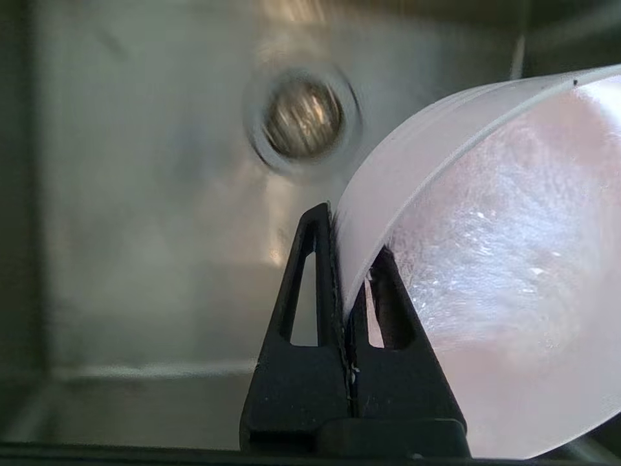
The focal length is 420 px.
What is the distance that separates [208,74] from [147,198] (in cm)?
13.7

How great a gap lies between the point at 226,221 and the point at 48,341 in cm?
21.2

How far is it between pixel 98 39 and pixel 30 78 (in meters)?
0.070

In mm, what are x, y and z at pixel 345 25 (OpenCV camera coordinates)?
(35, -213, 434)

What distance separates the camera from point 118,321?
41.4cm

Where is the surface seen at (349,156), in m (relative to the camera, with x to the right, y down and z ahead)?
(0.042, -0.082, 0.459)

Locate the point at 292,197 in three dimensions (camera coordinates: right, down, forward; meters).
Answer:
(-0.021, -0.038, 0.450)

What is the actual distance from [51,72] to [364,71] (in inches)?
11.97

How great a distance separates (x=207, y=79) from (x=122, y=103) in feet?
0.276

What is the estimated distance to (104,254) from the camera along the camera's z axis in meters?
0.404

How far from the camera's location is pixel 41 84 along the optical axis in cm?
36.8

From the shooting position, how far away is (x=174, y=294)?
1.397 feet

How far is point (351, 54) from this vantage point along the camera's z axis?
44.2 cm

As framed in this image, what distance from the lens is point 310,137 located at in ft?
1.463

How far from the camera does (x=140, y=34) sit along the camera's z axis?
0.387m

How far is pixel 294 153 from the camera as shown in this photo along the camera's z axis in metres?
0.444

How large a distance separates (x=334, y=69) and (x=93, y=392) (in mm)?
408

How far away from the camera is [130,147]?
1.311ft
